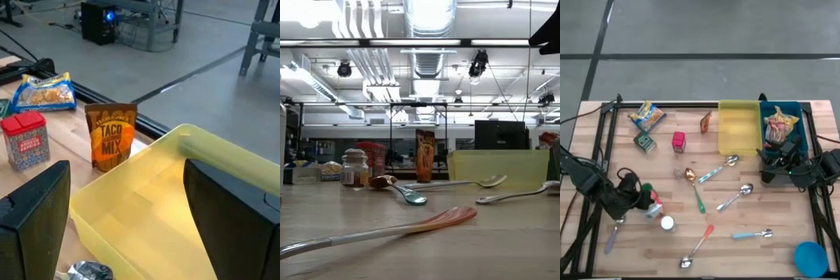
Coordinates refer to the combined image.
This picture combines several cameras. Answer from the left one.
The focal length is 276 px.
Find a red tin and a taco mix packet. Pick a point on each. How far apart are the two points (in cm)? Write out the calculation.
Red tin: at (25, 141), depth: about 43.0 cm
Taco mix packet: at (110, 136), depth: about 42.5 cm
Offset in the image plane: about 13.3 cm
Depth offset = 43.0 - 42.5 = 0.5 cm
Total distance = sqrt(offset in the image plane^2 + depth offset^2) = sqrt(13.3^2 + 0.5^2) = 13.3 cm
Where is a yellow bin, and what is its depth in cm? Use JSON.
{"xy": [177, 199], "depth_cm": 41.1}
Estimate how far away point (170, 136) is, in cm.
43.8
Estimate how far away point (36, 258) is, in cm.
6.9
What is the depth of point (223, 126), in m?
2.110
